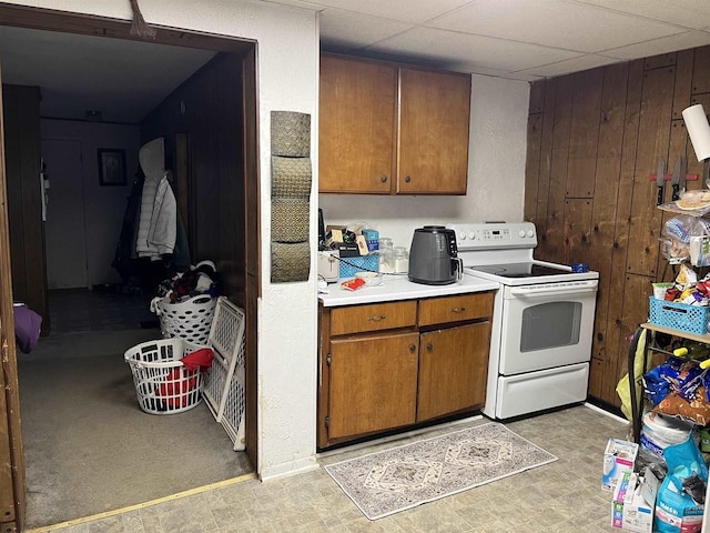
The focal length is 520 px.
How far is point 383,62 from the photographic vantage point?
279 centimetres

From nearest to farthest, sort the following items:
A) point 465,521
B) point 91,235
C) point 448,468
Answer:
1. point 465,521
2. point 448,468
3. point 91,235

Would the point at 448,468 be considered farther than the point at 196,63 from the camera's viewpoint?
No

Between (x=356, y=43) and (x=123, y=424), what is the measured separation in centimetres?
250

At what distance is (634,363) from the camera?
102 inches

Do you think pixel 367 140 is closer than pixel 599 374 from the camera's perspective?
Yes

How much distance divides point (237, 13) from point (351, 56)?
76cm

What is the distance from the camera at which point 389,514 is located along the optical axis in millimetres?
2244

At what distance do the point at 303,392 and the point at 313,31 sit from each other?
1.65 m

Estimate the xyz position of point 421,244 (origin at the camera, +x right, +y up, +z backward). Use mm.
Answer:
(372, 122, -2951)

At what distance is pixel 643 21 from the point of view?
2301 mm

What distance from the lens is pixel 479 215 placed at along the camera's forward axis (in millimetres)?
3656

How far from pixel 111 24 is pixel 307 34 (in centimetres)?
79

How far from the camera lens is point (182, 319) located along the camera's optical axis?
11.3 ft

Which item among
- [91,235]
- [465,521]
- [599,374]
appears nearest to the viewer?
[465,521]

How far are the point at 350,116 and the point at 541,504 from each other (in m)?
2.07

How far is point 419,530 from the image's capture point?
2.15 m

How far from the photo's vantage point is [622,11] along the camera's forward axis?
217cm

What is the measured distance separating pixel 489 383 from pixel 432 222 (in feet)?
3.62

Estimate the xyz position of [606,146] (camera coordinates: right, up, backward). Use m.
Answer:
(1.52, 0.73, -3.18)

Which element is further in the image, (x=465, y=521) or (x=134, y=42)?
(x=134, y=42)

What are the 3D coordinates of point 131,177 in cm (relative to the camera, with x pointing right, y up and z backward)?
(-292, 117, -684)

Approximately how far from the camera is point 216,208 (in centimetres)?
343
